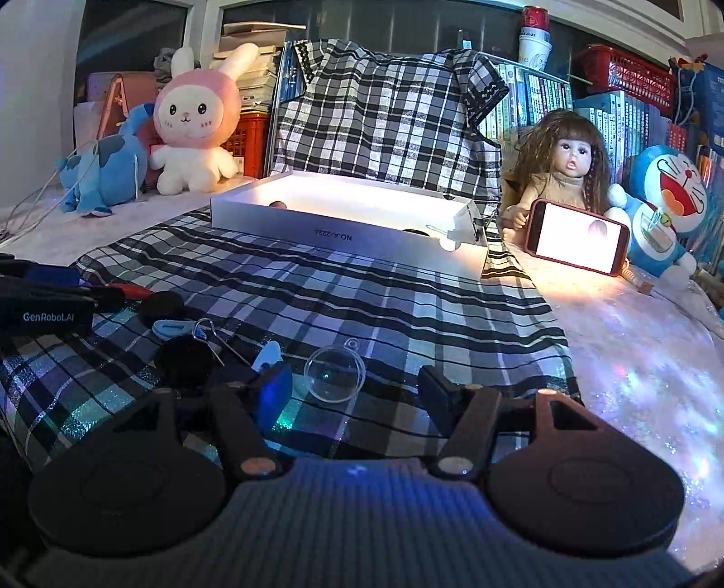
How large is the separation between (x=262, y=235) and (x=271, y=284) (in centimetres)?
11.0

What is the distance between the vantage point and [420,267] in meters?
0.318

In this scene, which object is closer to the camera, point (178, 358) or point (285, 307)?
point (178, 358)

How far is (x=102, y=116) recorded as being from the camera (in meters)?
0.464

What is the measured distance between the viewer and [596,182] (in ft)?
1.352

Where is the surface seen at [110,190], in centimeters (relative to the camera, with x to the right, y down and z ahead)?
(-39.5, -15.5, 41.3)

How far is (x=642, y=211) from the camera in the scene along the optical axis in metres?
0.390

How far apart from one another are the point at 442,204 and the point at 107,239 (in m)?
0.469

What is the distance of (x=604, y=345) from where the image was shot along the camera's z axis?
22.9cm

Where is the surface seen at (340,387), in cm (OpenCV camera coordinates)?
(-0.9, 5.3, 17.2)

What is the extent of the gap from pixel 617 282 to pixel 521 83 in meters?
0.412

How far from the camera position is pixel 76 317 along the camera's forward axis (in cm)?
14.1

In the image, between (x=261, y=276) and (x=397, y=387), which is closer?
(x=397, y=387)

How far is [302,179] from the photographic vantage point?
529 mm

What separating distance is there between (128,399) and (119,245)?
23.3cm

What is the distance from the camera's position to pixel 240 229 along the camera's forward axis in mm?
352

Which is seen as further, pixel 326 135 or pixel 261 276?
pixel 326 135

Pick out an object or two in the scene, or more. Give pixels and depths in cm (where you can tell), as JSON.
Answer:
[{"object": "white box", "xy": [343, 234], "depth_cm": 32.3}, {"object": "book spines", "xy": [534, 101], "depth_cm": 51.5}, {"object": "clear half-sphere", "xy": [334, 375]}, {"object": "red-topped cup", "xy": [535, 42], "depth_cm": 50.0}]
